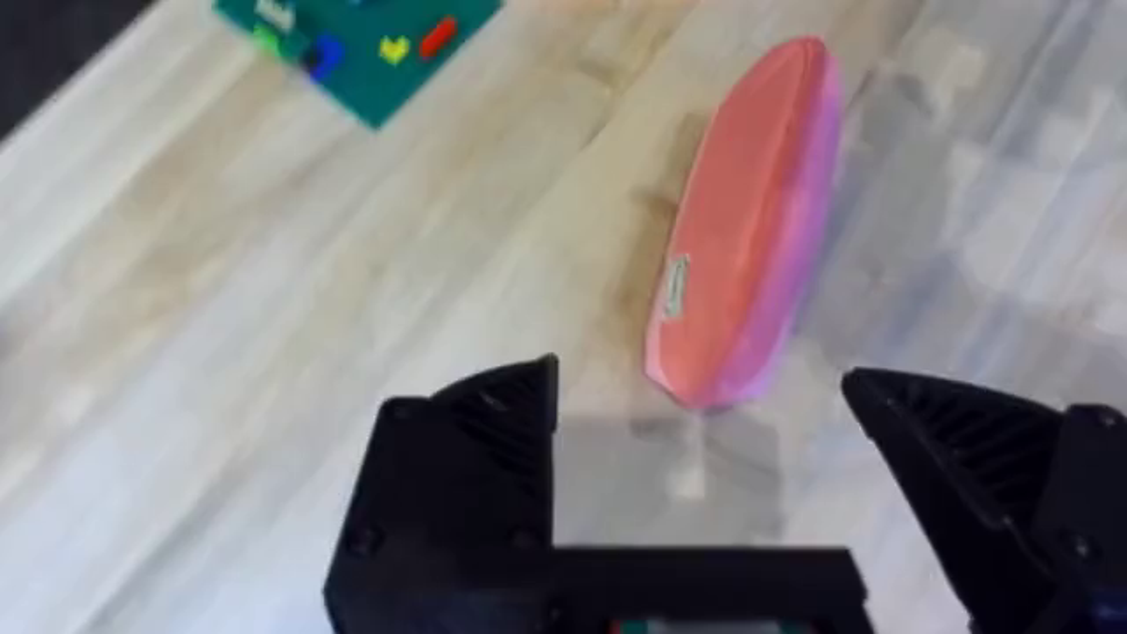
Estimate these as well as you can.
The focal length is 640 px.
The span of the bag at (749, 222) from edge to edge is 3.2 inches.
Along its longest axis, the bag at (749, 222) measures 8.9 inches.
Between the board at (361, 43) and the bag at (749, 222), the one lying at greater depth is the board.
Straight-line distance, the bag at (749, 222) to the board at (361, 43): 11.8 inches.
